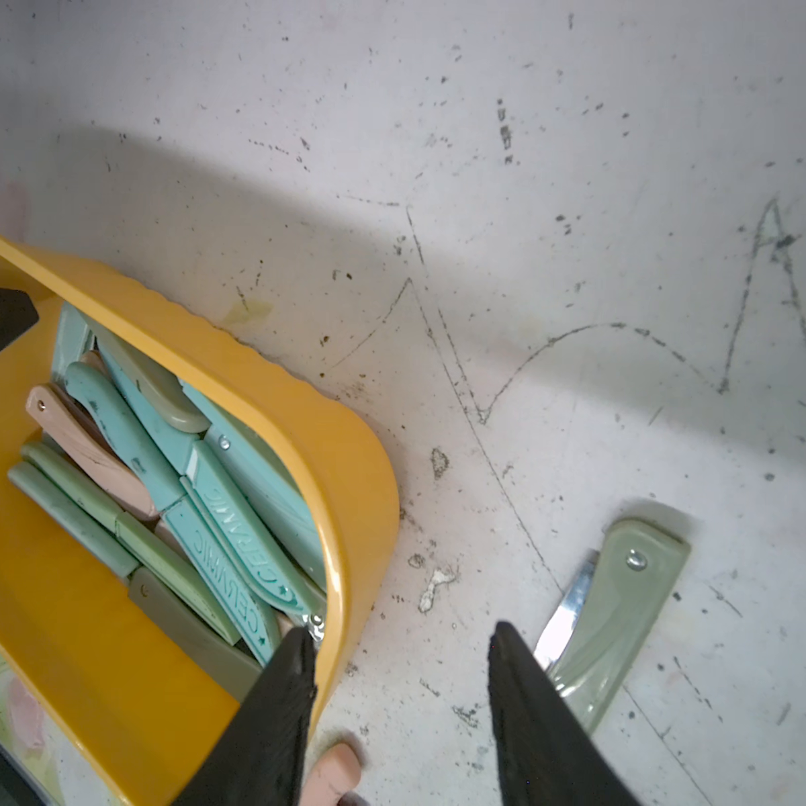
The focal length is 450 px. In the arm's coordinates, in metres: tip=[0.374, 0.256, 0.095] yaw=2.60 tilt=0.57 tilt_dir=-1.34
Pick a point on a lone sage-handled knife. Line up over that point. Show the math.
Lone sage-handled knife: pixel (621, 613)
Going straight down, the gripper lands at: (485, 530)
Gap right in the image ≈ 0.046 m
Gap up in the image ≈ -0.016 m
Image right, in the arm's axes = (cos(yaw), sin(yaw)) = (cos(2.60), sin(2.60)) = (-0.857, 0.516)
Image up, in the arm's axes = (-sin(yaw), cos(yaw)) = (-0.516, -0.857)
Move = gap right × image right + gap up × image up = 0.046 × (-0.857, 0.516) + (-0.016) × (-0.516, -0.857) = (-0.031, 0.037) m
Target = tip + move = (0.374, 0.256) + (-0.031, 0.037) = (0.343, 0.293) m
Distance to move = √((-0.031)² + 0.037²) = 0.048 m
Lined up before the move (within 0.02 m)? 0.048 ≥ 0.02, so no
